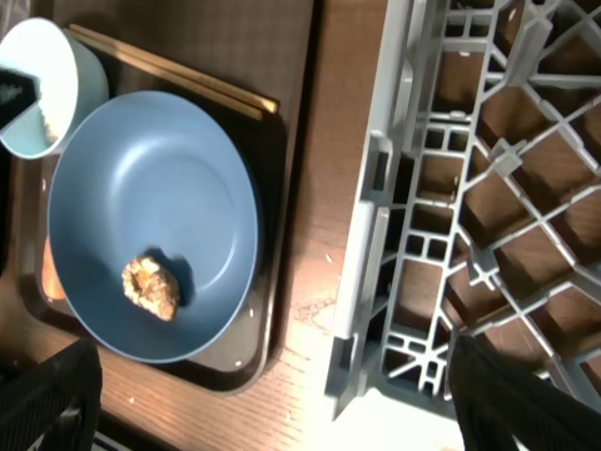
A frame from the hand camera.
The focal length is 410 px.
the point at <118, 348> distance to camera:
31.1 cm
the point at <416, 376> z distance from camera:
26.6 cm
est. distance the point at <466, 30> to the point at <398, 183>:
9.8 cm
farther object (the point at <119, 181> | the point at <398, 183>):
the point at <119, 181>
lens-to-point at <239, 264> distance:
31.6 cm
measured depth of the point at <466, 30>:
24.4 cm
